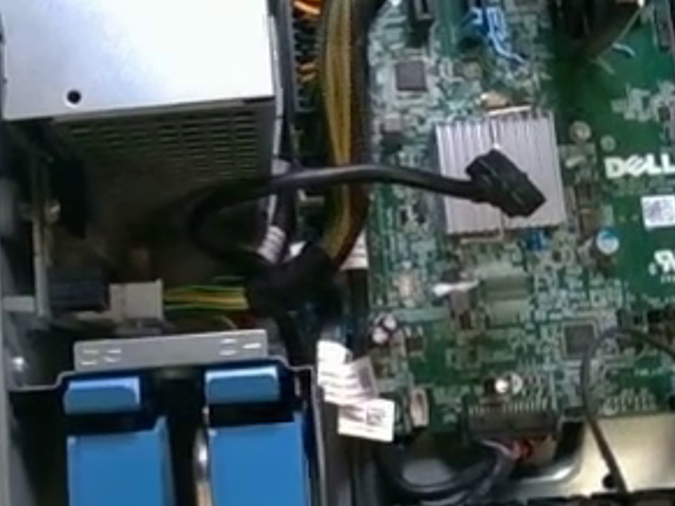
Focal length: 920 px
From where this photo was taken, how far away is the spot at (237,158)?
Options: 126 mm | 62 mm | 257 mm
257 mm
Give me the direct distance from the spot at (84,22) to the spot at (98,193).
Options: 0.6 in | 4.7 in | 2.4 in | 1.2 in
2.4 in
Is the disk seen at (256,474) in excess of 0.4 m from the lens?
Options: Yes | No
No
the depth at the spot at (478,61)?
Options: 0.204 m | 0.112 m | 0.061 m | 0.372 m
0.372 m
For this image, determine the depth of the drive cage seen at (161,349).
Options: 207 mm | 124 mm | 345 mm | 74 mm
207 mm
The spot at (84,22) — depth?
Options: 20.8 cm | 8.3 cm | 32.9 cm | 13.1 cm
20.8 cm
